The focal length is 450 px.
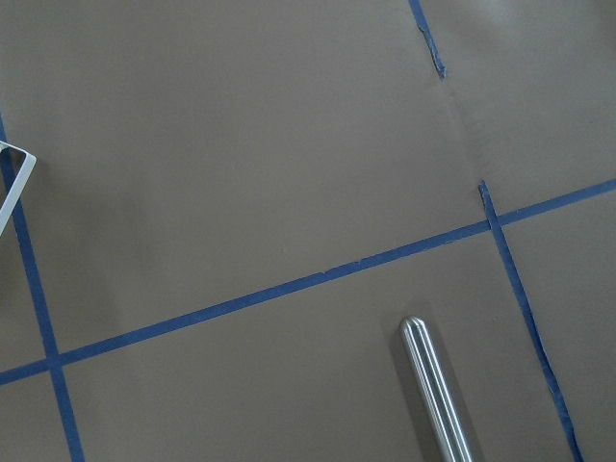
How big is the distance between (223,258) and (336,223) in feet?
0.34

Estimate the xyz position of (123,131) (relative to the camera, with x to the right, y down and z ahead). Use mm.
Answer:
(-164, -91, 397)

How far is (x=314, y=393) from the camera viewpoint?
380 mm

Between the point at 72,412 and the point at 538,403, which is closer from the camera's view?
the point at 72,412

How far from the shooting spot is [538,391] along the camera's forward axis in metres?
0.40

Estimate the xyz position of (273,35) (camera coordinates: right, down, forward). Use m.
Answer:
(-0.033, -0.187, 0.422)

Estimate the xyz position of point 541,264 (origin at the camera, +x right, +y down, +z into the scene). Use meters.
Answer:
(0.215, 0.028, 0.413)

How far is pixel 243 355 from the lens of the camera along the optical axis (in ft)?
1.25

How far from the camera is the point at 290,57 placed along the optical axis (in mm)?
420

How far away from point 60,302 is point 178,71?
0.744ft

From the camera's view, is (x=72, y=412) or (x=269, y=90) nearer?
(x=72, y=412)

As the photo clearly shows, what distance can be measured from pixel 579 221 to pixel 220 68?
0.37 m

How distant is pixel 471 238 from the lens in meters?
0.41

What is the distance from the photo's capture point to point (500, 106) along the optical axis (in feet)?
1.42

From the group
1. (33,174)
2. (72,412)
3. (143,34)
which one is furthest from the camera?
(143,34)

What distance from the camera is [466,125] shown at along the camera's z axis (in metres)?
0.43

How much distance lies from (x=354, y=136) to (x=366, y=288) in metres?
0.14

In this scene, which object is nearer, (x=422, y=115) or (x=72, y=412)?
(x=72, y=412)

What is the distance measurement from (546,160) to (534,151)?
14mm

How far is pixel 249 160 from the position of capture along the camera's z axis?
1.325 ft

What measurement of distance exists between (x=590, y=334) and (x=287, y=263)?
285 millimetres

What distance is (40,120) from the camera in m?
0.39

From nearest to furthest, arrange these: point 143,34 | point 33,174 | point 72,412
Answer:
point 72,412 → point 33,174 → point 143,34
